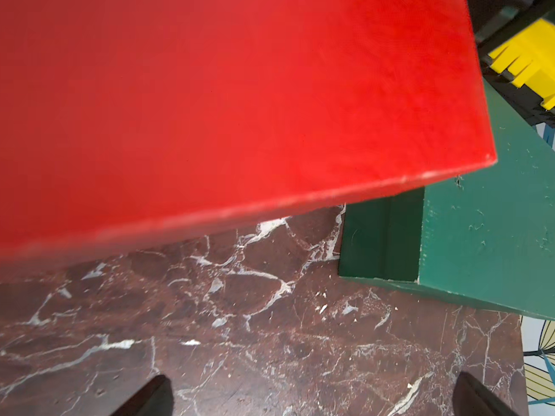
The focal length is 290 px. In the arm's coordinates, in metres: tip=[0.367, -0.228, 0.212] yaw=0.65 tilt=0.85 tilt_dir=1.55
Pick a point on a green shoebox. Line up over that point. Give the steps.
Green shoebox: pixel (463, 242)
Spot straight below the gripper: (185, 316)
Gap right in the picture ~ 0.233 m
Gap up in the picture ~ 0.064 m
Picture right, in the arm's axes = (cos(yaw), sin(yaw)) = (cos(0.65), sin(0.65)) = (0.796, 0.605)
Picture up, in the arm's axes = (-sin(yaw), cos(yaw)) = (-0.605, 0.796)
Move = gap right * picture right + gap up * picture up = 0.233 * (0.796, 0.605) + 0.064 * (-0.605, 0.796) = (0.147, 0.192) m
Target = tip + move = (0.367, -0.228) + (0.147, 0.192) = (0.514, -0.036) m
Distance to move = sqrt(0.147**2 + 0.192**2) = 0.242 m
Lined up before moving (within 0.02 m)? 0.242 >= 0.02, so no
